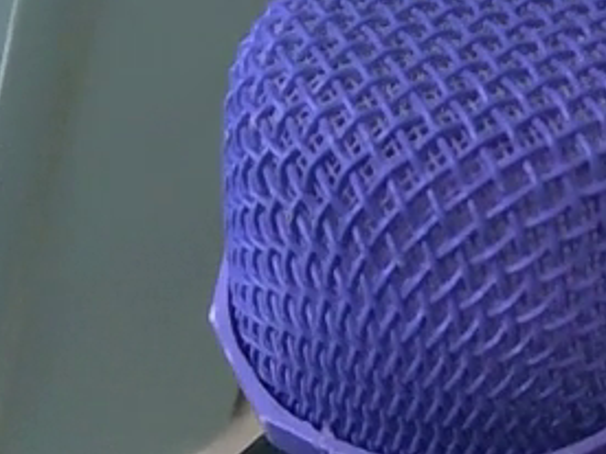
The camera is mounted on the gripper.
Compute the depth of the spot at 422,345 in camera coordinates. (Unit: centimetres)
7.8cm.
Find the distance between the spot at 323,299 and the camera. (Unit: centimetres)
8.0cm.
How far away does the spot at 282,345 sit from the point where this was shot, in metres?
0.086m.
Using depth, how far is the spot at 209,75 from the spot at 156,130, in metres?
0.017m.
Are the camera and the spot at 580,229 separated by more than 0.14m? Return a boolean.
False
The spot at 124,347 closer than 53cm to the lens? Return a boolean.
True
